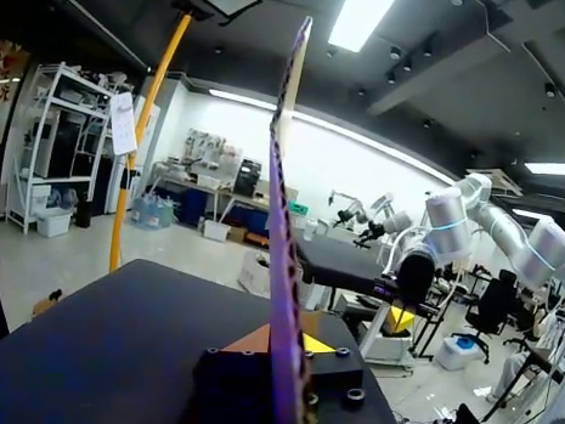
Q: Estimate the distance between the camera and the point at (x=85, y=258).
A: 6.3 ft
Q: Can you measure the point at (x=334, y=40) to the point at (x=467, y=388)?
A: 11.0 ft
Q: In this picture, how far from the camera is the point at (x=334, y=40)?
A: 6.1 ft
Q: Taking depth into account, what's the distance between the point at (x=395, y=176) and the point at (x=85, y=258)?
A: 17.7 ft
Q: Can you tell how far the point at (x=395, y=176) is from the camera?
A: 16.4 ft
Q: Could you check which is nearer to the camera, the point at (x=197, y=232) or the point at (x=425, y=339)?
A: The point at (x=425, y=339)
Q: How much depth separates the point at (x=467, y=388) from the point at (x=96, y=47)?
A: 3.9 ft
